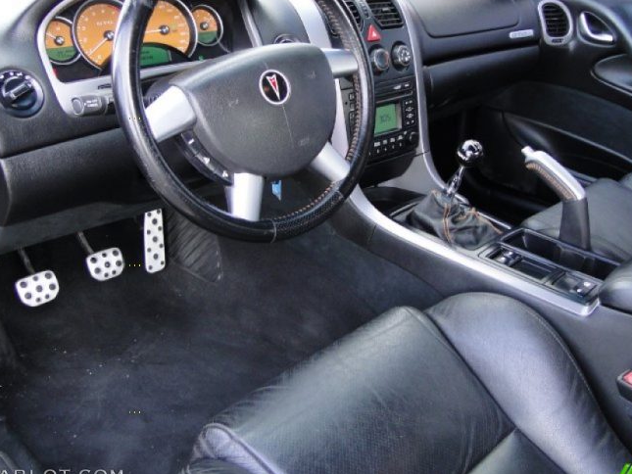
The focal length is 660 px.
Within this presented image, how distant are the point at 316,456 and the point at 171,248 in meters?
1.06

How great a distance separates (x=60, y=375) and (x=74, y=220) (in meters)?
0.45

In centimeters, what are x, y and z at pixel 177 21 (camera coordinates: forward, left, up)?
(126, 27, 42)

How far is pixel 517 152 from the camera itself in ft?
8.08

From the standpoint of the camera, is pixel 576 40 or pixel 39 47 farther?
pixel 576 40

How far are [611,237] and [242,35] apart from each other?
96 cm

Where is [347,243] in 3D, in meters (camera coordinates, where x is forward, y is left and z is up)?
(1.72, -0.08, -0.02)

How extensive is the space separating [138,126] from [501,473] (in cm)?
75

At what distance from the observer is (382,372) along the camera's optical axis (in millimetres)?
1087

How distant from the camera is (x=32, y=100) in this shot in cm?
114

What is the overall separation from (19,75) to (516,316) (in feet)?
3.16

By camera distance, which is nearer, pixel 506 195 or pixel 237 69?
pixel 237 69

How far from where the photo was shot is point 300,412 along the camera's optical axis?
101 cm

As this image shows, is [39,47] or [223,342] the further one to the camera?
[223,342]

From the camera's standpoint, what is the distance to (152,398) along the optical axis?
65.3 inches

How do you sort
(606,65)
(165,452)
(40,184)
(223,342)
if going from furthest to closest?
(606,65) → (223,342) → (165,452) → (40,184)

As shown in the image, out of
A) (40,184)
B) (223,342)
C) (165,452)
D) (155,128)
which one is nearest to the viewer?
(155,128)

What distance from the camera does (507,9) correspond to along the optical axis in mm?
2268

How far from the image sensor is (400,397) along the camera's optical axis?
1052 mm

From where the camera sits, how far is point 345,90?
5.28ft

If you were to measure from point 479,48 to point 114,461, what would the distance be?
5.41 ft

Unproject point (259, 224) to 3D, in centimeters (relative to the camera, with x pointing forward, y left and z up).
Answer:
(103, 9, 2)

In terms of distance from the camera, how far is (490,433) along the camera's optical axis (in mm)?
1060
